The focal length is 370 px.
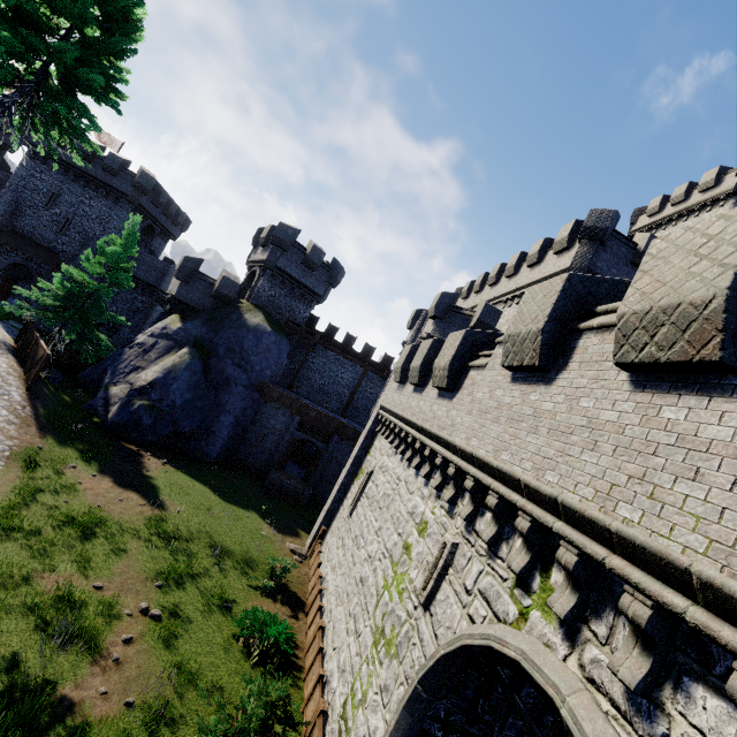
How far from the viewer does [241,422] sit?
2519 centimetres

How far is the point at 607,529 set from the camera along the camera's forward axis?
4.10 m

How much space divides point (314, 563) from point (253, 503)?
573 cm

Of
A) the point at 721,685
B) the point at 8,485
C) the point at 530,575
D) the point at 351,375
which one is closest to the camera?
the point at 721,685

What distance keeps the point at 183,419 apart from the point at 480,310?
19.9 metres

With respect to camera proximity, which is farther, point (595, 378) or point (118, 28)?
point (118, 28)

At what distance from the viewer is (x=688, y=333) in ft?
13.0

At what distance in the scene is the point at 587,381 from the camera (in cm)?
559

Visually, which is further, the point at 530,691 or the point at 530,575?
the point at 530,691

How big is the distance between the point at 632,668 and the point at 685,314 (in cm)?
361

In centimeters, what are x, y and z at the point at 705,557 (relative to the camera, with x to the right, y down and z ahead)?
(290, 163, 317)

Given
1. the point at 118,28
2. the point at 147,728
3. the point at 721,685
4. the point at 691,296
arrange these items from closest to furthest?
the point at 721,685
the point at 691,296
the point at 147,728
the point at 118,28

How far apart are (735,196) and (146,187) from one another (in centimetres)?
5040

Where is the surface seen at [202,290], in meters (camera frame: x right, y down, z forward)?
(-12.43, -5.80, 27.52)

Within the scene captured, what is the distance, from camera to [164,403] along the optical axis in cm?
2200

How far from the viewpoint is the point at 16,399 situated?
55.5 ft

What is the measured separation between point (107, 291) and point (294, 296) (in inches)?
509

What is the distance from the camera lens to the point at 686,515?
3.46 meters

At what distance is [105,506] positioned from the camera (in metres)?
14.4

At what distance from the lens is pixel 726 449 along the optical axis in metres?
3.43

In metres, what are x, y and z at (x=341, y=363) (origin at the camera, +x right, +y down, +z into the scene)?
(-2.48, -0.47, 33.72)

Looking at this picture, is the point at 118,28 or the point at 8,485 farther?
the point at 118,28

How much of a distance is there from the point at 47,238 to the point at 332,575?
3990cm
